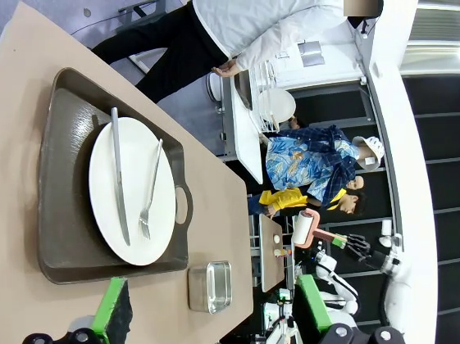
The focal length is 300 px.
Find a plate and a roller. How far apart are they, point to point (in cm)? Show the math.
Plate: at (138, 142), depth ~ 52.5 cm
Roller: at (306, 231), depth ~ 87.9 cm
Offset in the image plane ~ 47.1 cm
Depth offset = 87.9 - 52.5 = 35.4 cm
Straight-line distance = sqrt(offset in the image plane**2 + depth offset**2) = sqrt(47.1**2 + 35.4**2) = 58.9 cm
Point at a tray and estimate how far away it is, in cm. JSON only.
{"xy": [75, 254], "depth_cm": 37.4}
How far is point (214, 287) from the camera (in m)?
0.790
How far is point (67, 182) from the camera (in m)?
0.376
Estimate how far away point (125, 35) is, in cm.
116.7
